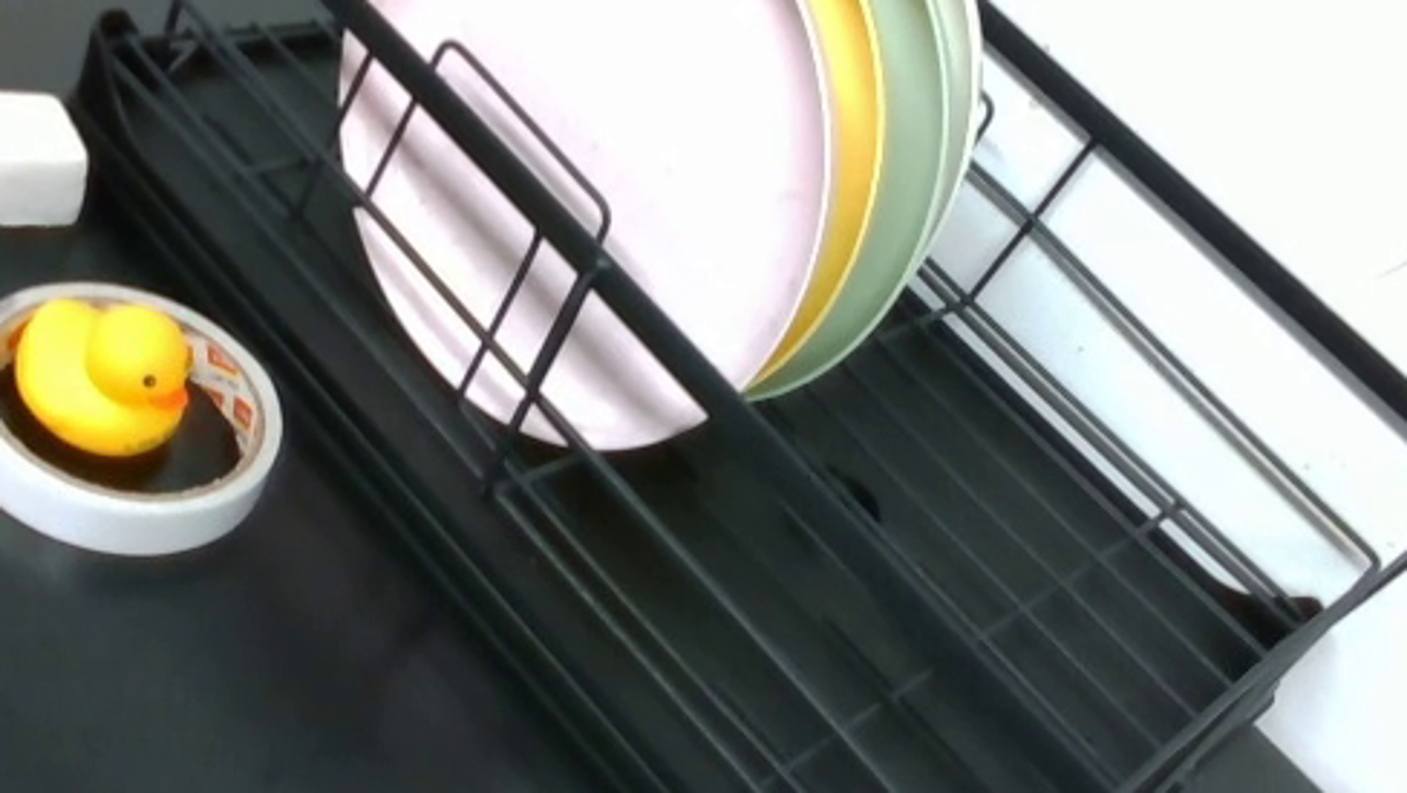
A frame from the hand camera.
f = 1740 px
Prompt: If the duck were pushed sideways toward the image's nearest edge, would it go left or right? Format: JSON
Response: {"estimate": "left"}

Prompt: Say the duck is blown leftward. Does it drift toward the middle or the edge of the image? Format: JSON
Response: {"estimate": "the edge"}

Prompt: With the camera turning rightward, would whatever is at the centre of the current view leave the shot later or earlier than the tape roll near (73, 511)? Format: JSON
Response: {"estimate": "later"}

